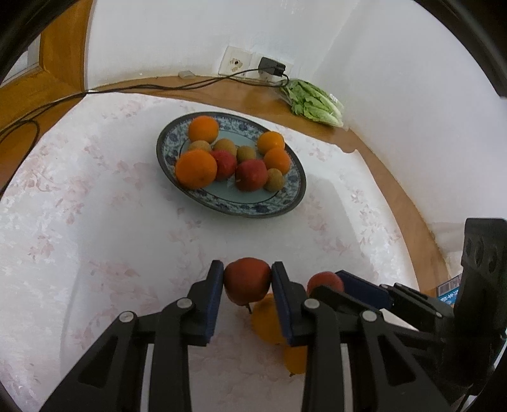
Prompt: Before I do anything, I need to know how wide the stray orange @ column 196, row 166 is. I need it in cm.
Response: Best guess: 4 cm.

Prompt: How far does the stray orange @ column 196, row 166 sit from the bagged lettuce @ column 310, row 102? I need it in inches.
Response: I get 17 in.

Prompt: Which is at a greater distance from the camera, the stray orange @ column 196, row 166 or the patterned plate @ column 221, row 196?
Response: I think the patterned plate.

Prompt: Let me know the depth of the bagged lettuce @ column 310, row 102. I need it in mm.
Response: 417 mm.

